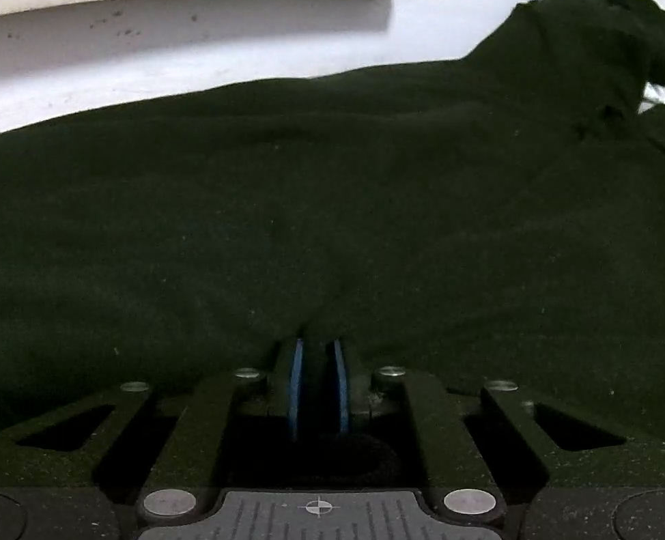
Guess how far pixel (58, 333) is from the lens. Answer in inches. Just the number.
5.8
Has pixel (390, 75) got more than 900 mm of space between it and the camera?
No.
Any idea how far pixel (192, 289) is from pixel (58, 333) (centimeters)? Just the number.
5.2
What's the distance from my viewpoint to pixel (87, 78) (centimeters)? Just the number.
28.5
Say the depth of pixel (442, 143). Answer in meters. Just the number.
0.321
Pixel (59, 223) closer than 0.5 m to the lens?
Yes.
